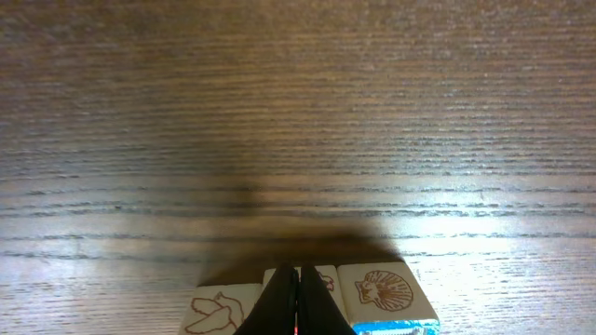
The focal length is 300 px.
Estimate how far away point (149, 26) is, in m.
0.096
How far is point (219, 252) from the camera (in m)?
0.123
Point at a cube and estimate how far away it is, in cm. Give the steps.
Pixel: (387, 305)
Opposite edges: (344, 298), (426, 298)
Size in pixels = 426 − 344 = 82 px
Real size ≈ 3.0 cm
Depth = focal length × real size / size in pixels = 300 × 3.0 / 82 = 11.0 cm
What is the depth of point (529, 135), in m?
0.111
